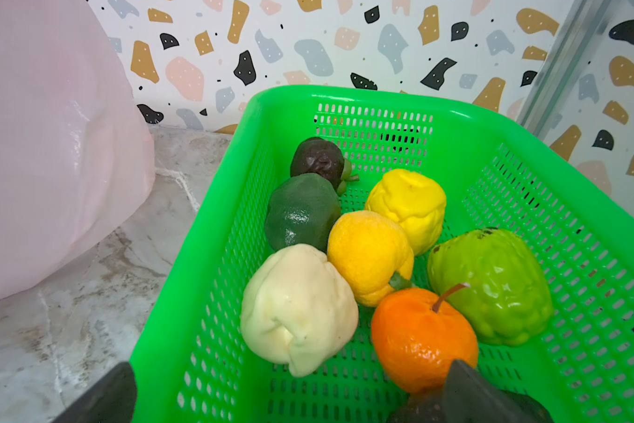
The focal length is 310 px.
the green basket at (383,96) approach depth from fingertips = 29 centimeters
the green basket at (383,96) L-R distance from jaws = 11 centimeters right
